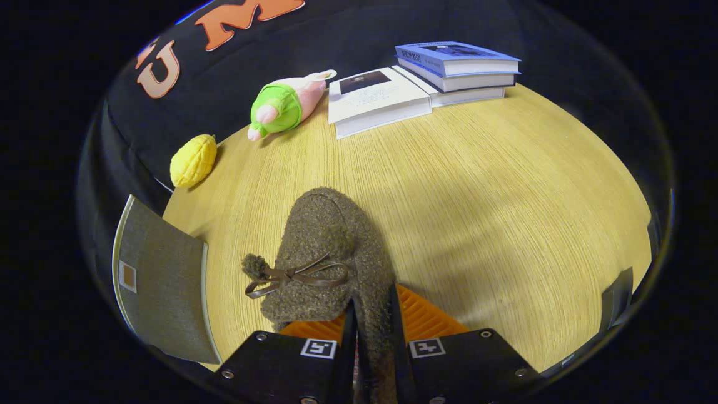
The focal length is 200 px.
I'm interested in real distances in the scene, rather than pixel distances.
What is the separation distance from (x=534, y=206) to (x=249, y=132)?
0.500 m

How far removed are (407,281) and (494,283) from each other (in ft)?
0.253

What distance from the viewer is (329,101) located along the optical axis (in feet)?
1.139

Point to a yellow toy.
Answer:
(192, 161)

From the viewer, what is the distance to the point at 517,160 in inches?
7.45

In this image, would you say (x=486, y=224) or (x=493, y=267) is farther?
(x=486, y=224)

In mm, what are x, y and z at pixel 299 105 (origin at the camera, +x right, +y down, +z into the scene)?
(-118, -213, 345)

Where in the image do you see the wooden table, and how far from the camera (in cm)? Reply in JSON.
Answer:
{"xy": [500, 189], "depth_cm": 17.9}

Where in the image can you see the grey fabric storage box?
(157, 283)

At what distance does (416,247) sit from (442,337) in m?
0.116

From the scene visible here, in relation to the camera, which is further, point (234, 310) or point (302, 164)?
point (302, 164)

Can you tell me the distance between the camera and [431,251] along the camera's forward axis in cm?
17.0

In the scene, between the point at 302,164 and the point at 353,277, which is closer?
the point at 353,277

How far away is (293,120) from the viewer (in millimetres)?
359

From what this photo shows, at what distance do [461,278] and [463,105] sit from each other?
0.302m

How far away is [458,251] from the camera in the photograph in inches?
6.33

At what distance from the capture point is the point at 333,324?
0.092 m

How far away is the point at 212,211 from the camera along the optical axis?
0.337m

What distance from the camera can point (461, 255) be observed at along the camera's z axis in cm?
15.8

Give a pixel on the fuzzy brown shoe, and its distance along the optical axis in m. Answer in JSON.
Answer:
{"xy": [334, 257], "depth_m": 0.129}

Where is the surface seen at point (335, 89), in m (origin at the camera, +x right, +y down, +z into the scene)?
(-0.058, -0.288, 0.392)

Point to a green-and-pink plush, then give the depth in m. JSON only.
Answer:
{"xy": [285, 104], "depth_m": 0.320}
